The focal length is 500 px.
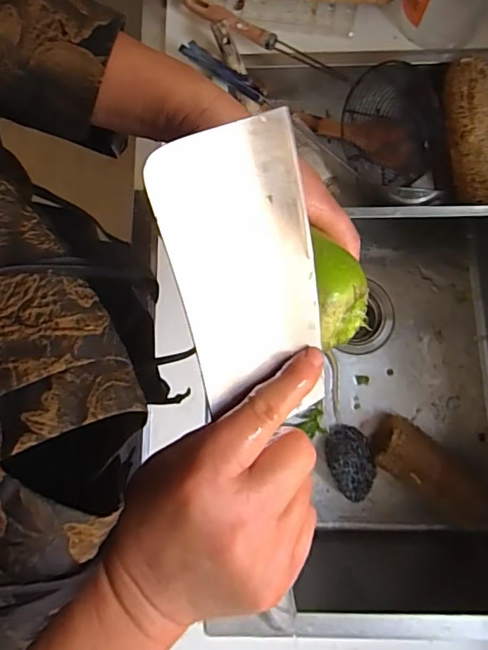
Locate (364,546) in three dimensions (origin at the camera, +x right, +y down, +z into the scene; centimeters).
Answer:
(14.9, 25.9, 70.7)

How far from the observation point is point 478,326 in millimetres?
747

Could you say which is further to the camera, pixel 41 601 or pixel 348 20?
pixel 348 20

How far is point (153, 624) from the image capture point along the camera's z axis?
277 millimetres

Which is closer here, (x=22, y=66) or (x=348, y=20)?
(x=22, y=66)

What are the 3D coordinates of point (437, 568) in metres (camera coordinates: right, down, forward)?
(0.227, 0.270, 0.676)

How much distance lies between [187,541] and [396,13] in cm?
61.0

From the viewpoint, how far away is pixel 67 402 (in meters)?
0.237

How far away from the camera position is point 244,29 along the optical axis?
52.0 cm

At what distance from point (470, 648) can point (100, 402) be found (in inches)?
18.87

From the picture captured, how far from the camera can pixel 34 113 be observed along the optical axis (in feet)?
1.007

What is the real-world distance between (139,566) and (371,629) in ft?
1.149

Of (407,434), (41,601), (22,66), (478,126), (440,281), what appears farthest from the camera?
(440,281)

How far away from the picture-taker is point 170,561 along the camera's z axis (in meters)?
0.258

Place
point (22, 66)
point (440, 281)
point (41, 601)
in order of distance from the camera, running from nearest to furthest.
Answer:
point (41, 601) < point (22, 66) < point (440, 281)

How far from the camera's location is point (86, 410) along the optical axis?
0.778ft

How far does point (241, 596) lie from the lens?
0.844 feet

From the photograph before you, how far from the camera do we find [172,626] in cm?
28.2

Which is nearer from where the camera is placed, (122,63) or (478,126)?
(122,63)

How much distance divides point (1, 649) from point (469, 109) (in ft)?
1.938

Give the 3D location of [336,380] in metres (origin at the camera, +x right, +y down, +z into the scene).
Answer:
(0.131, 0.067, 0.748)

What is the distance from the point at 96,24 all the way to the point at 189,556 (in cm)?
28.7

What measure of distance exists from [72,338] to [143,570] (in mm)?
114
